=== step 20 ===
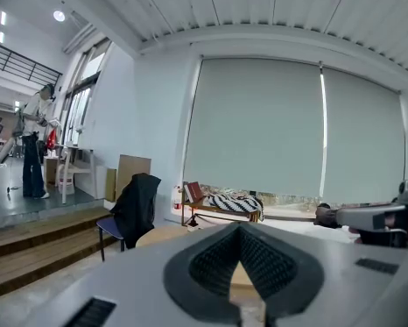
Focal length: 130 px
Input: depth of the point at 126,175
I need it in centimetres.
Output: 187
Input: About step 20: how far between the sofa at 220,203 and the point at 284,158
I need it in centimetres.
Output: 92
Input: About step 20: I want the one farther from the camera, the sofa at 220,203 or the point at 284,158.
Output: point at 284,158
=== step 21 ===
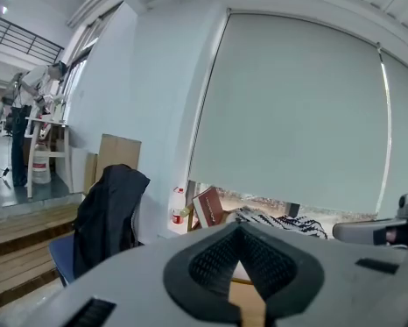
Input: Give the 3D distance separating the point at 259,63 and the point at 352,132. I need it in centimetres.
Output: 97
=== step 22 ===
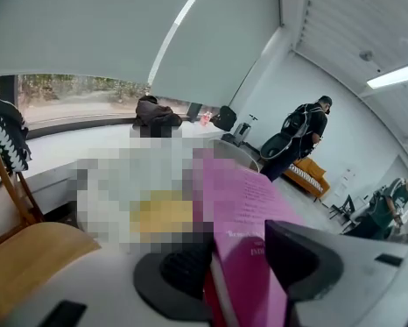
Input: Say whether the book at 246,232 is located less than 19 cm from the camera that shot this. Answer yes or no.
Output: yes
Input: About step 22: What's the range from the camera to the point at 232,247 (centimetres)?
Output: 8
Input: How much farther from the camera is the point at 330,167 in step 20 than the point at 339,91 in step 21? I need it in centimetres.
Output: 49
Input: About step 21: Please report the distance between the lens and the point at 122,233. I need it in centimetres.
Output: 55
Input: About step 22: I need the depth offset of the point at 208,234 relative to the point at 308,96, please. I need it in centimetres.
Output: -209
